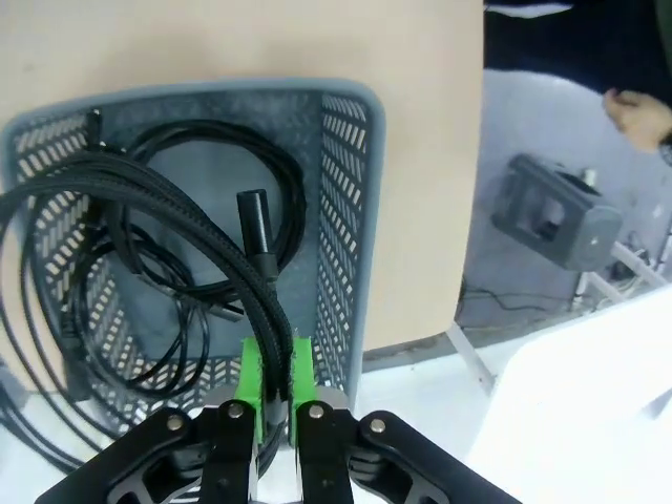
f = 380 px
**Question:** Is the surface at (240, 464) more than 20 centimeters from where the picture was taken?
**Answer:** nope

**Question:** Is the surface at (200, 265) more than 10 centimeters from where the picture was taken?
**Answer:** yep

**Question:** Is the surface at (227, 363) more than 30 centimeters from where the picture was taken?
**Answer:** yep

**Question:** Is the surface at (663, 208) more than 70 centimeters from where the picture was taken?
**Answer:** yep

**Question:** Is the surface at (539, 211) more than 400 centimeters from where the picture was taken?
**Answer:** nope

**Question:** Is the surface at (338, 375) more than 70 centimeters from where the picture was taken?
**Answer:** nope

